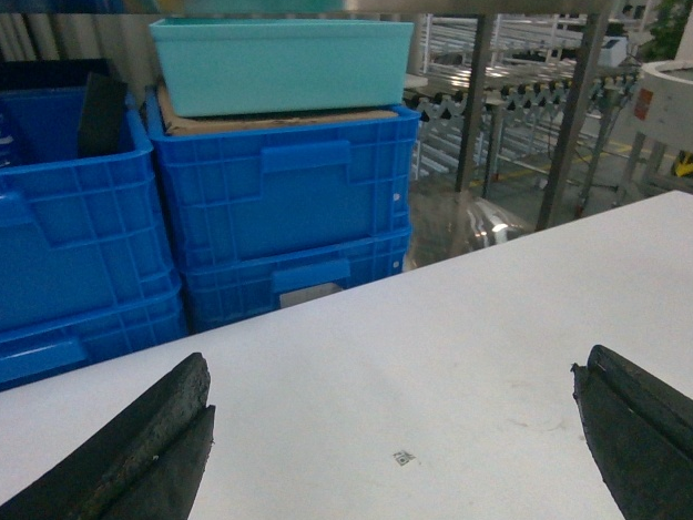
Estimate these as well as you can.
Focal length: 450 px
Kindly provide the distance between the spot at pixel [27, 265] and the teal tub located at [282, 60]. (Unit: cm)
The straight-line distance between the spot at pixel [27, 265] and the teal tub located at [282, 60] is 34.7 cm.
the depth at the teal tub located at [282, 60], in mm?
The distance from the camera to the teal tub located at [282, 60] is 538 mm.
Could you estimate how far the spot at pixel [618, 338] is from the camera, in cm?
From the viewpoint of this photo, the spot at pixel [618, 338] is 50.0 cm away.
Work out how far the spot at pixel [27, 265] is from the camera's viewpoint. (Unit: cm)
The camera sees the spot at pixel [27, 265] at a depth of 41.7 cm.
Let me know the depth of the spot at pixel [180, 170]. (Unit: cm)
The camera sees the spot at pixel [180, 170] at a depth of 47.8 cm.
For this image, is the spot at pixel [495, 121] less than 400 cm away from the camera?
yes
